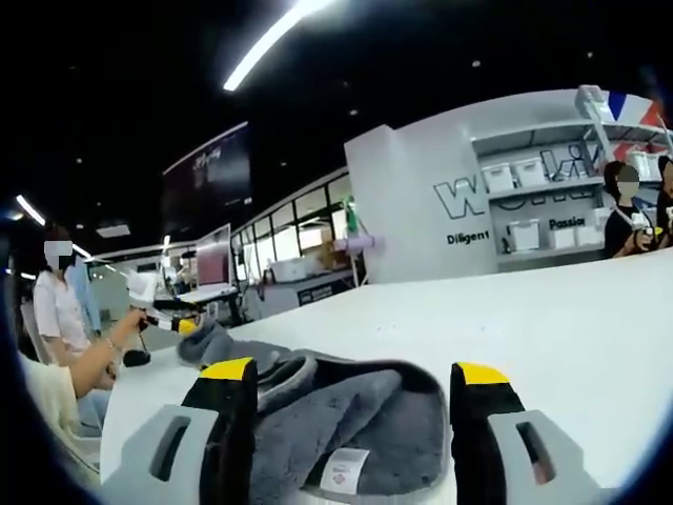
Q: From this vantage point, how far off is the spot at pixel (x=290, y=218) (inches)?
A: 191.0 in
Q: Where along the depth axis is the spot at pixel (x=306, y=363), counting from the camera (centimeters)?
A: 22.7 cm
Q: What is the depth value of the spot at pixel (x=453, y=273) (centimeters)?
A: 244.0 cm
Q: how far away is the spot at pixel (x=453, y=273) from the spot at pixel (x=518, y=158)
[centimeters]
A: 158.6 cm
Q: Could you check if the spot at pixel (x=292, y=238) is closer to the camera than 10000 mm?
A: yes
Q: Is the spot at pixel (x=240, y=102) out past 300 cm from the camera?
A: no
